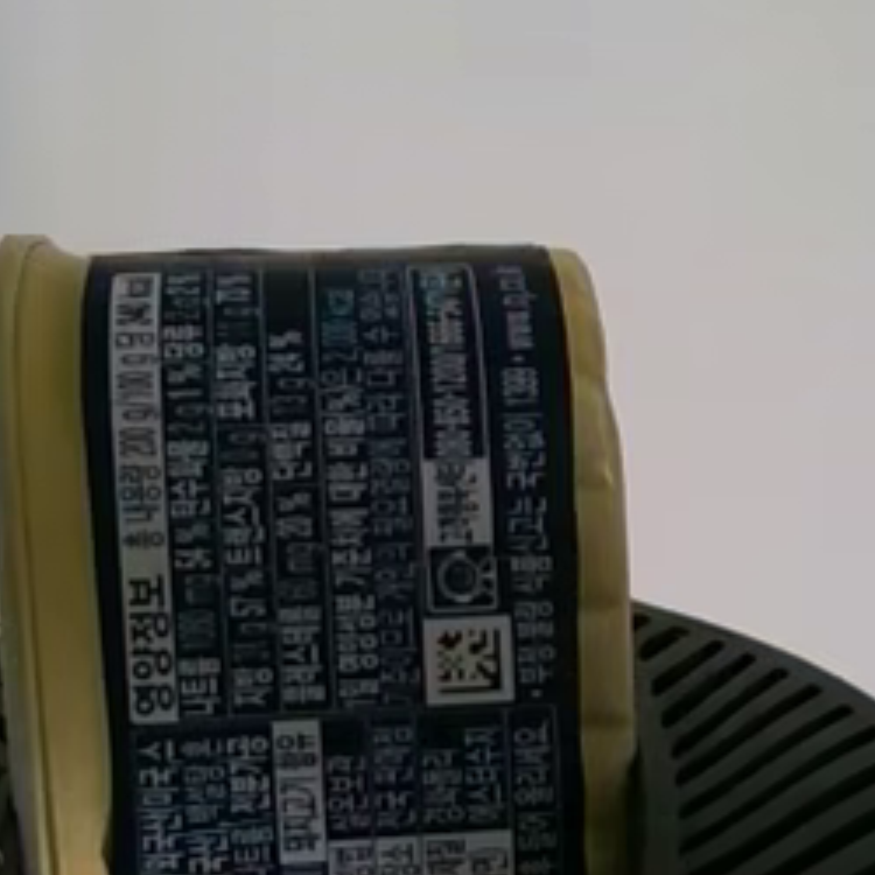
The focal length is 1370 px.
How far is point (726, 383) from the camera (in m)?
0.700
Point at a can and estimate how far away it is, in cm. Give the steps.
Position in the image: (344, 771)
Edges: (18, 790), (632, 740)
Apparent size = √((632 − 18)² + (790 − 740)²) = 616 px
Physical size ≈ 4.6 cm
Distance = focal length × physical size / apparent size = 1370 × 4.6 / 616 = 10.2 cm
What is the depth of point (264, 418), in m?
0.102
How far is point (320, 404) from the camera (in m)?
0.102
